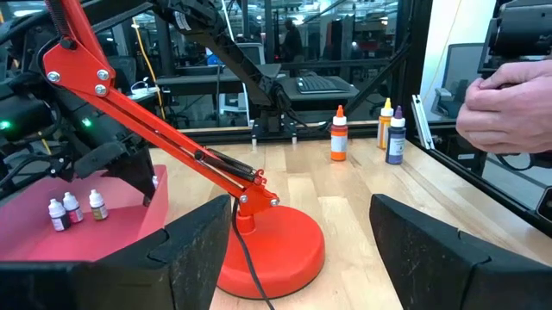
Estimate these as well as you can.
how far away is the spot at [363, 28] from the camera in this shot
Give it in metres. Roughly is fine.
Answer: 3.15
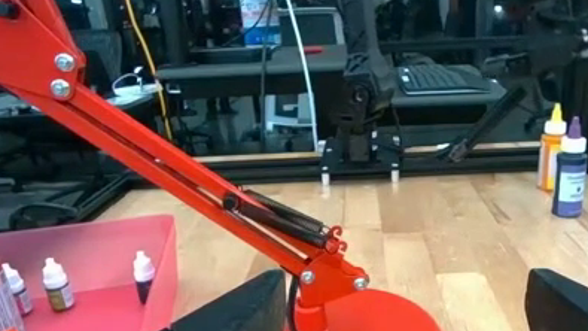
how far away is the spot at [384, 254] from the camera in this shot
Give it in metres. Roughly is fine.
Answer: 0.51
